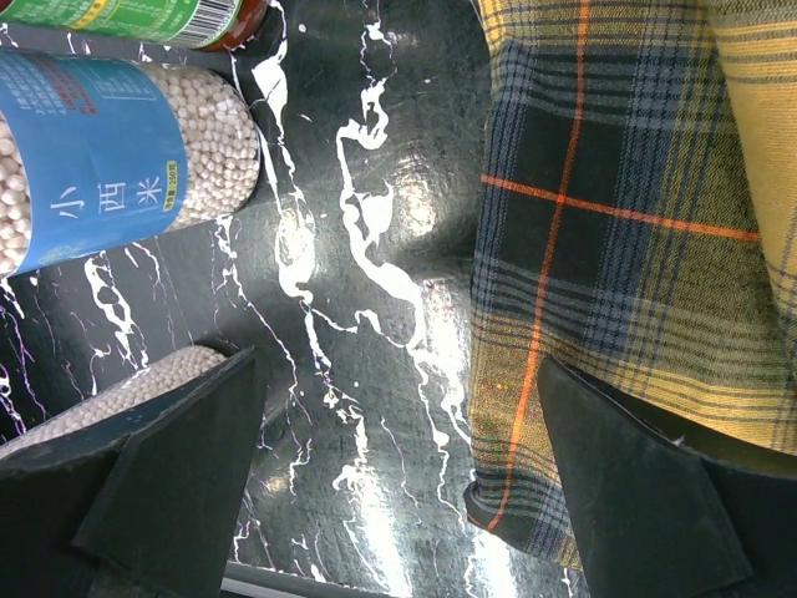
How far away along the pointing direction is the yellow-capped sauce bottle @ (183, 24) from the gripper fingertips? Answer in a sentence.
The remaining forward travel before the fingers are even with the yellow-capped sauce bottle @ (183, 24) is 0.078 m.
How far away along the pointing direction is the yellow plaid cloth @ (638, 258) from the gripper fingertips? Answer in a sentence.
The remaining forward travel before the fingers are even with the yellow plaid cloth @ (638, 258) is 0.009 m.
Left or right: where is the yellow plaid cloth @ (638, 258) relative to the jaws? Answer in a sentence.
The yellow plaid cloth @ (638, 258) is positioned to the gripper's right.
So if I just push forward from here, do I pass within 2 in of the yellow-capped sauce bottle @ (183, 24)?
no
